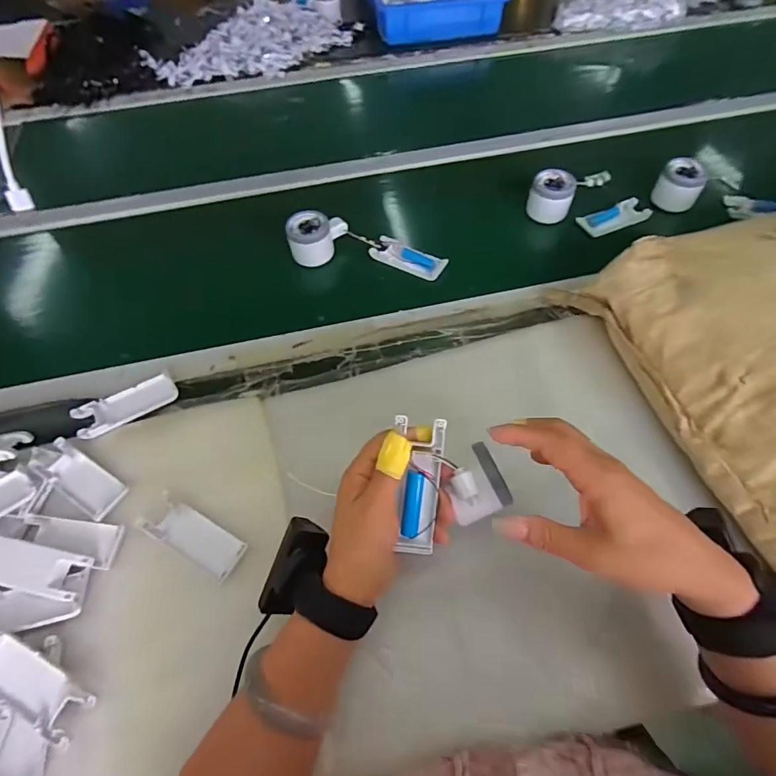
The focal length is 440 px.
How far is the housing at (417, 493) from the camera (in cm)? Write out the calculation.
Endpoints: (406, 416), (406, 553)
Physical span ≈ 10.6 cm
Apparent span = 553 − 416 = 137 px
Distance = focal length × physical span ÷ apparent span = 440 × 10.6 ÷ 137 = 34.0 cm
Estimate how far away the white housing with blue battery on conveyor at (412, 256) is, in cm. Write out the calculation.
Endpoints: (371, 246), (442, 272)
Physical span ≈ 10.3 cm
Apparent span = √((442 − 371)² + (272 − 246)²) = 76 px
Distance = focal length × physical span ÷ apparent span = 440 × 10.3 ÷ 76 = 59.6 cm
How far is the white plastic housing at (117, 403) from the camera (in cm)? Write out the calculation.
Endpoints: (76, 432), (179, 392)
Physical span ≈ 12.3 cm
Apparent span = √((179 − 76)² + (432 − 392)²) = 110 px
Distance = focal length × physical span ÷ apparent span = 440 × 12.3 ÷ 110 = 49.2 cm
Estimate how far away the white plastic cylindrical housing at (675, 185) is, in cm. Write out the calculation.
Endpoints: (693, 158), (666, 212)
Physical span ≈ 8.9 cm
Apparent span = √((693 − 666)² + (212 − 158)²) = 60 px
Distance = focal length × physical span ÷ apparent span = 440 × 8.9 ÷ 60 = 65.3 cm
